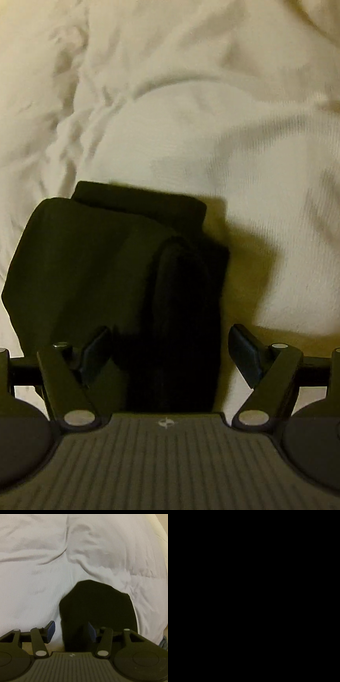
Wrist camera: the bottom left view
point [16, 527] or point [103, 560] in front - Point [16, 527].
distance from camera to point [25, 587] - 16.4 centimeters.
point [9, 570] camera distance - 15.0 centimeters.
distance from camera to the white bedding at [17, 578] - 15.8 centimeters.
